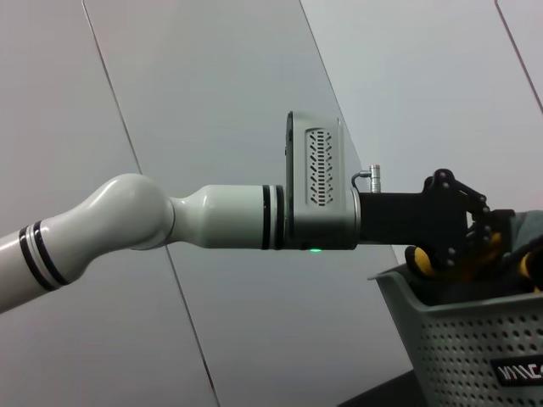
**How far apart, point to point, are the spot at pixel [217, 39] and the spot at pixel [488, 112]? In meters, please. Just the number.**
0.444

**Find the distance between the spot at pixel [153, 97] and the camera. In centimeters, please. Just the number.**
79.4

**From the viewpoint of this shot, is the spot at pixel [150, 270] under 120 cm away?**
Yes.

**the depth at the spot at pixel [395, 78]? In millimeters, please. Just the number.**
778

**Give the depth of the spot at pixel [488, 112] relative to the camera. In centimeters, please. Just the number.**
65.8

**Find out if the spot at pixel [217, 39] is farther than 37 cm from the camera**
Yes.

